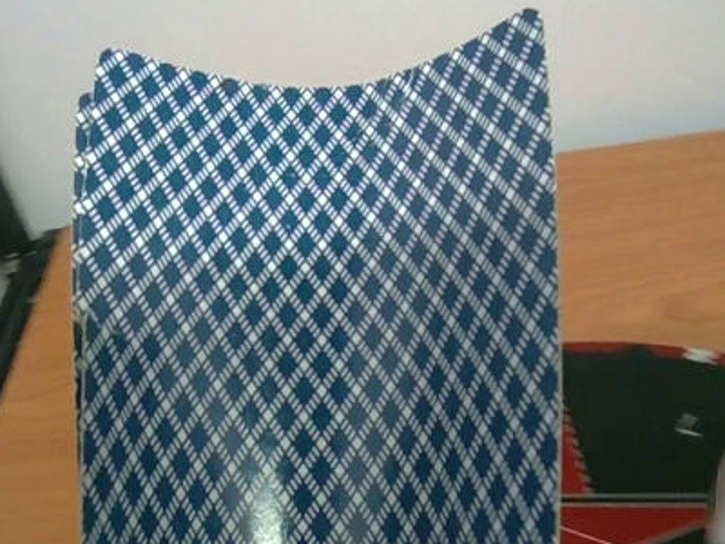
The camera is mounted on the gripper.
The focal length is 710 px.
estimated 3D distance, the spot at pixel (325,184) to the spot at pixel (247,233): 1.0 centimeters
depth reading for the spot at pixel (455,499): 6.8 centimeters
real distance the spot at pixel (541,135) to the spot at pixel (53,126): 55.4 centimeters
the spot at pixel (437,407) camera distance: 7.0 centimeters
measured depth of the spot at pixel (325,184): 7.6 centimeters
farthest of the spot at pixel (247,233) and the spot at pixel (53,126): the spot at pixel (53,126)
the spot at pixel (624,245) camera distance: 50.0 centimeters
